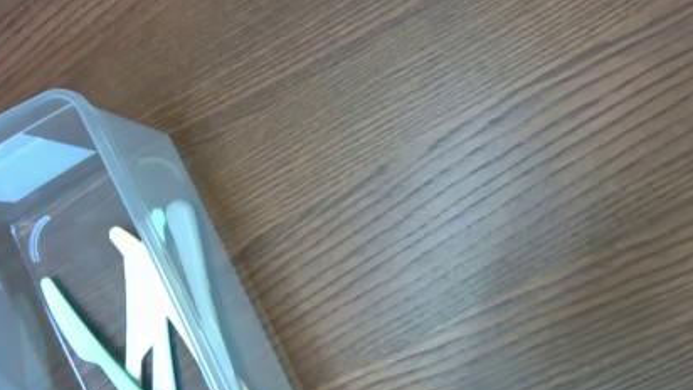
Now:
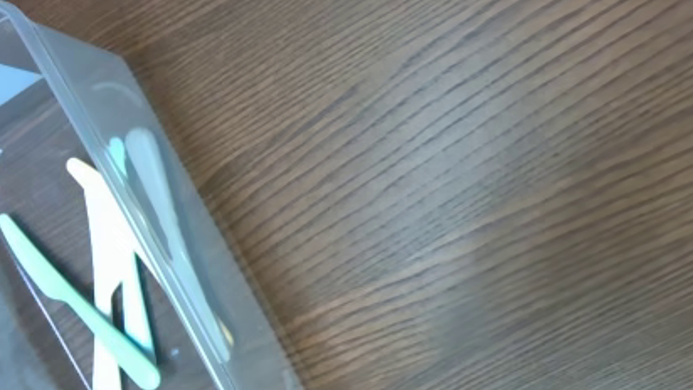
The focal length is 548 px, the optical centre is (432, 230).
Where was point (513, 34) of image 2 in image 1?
[535, 120]
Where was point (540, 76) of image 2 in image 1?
[560, 160]
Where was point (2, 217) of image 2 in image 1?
[45, 280]
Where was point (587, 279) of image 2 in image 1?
[607, 356]
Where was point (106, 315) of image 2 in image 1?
[135, 378]
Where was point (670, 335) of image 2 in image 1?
out of view
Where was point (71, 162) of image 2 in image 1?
[114, 230]
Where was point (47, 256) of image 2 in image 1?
[84, 318]
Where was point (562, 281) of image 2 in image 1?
[582, 357]
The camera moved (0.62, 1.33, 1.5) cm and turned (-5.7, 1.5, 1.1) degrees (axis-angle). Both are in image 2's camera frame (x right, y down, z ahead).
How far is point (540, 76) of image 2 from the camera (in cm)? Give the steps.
Match in image 1: (560, 160)
Lens distortion: small
Without the rotation = (560, 160) rotated by (5.7, -1.5, -1.1) degrees = (545, 102)
Shift in y = 102 - 76 = 26 px
Pixels from centre = 102 - 230 = -128 px
Depth = (focal length * move down - pixels from centre * move ahead) / shift = (548 * 1.33 - (-128) * 1.5) / 26 = (728.84 - (-192)) / 26 = 920.84 / 26 = 35.4 cm
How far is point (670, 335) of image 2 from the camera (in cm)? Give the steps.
Match in image 1: out of view, so can't triangulate
Depth: about 35.6 cm
